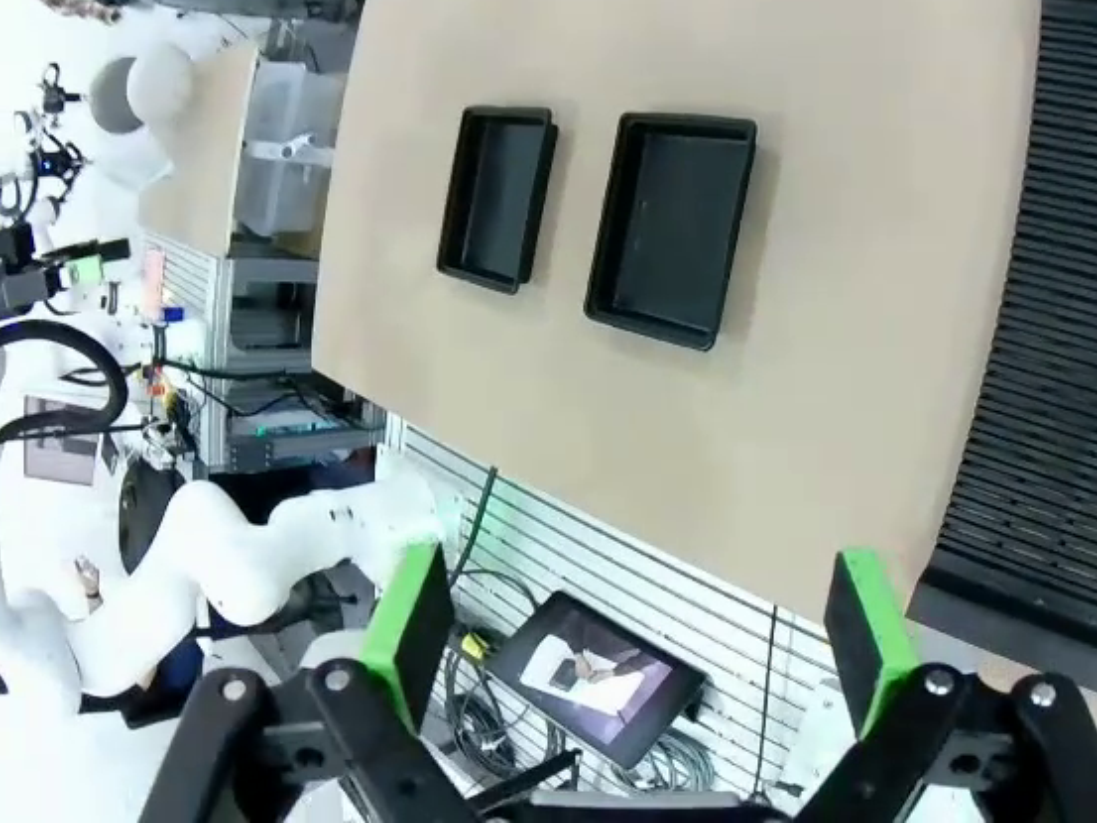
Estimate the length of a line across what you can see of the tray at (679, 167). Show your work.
True span ≈ 19.1 cm
Opposite edges: (647, 335), (691, 115)
Apparent span = √((691 − 647)² + (335 − 115)²) = 224 px
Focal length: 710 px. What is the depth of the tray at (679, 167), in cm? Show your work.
Depth = focal length × true span ÷ apparent span = 710 × 19.1 ÷ 224 = 60.5 cm
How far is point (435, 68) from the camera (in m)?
0.826
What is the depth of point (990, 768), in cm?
8.5
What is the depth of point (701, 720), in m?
0.782
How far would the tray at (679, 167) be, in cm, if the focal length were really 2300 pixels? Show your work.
Depth = focal length × true span ÷ apparent span = 2300 × 19.1 ÷ 224 = 196.1 cm
